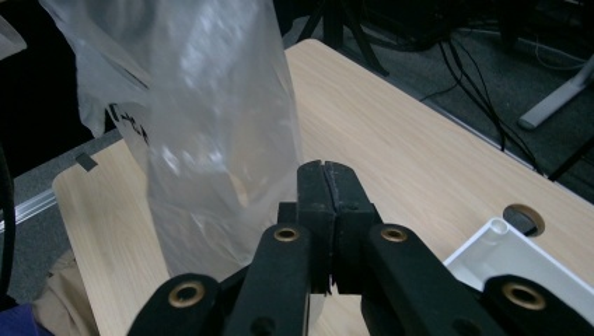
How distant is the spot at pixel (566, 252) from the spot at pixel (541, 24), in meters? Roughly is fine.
1.9 m
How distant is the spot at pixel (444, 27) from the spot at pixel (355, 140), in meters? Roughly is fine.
1.6 m
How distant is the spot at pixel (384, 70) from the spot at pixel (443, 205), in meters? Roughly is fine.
1.4 m
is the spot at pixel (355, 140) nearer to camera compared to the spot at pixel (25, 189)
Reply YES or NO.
YES
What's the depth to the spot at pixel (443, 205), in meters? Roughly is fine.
0.4 m
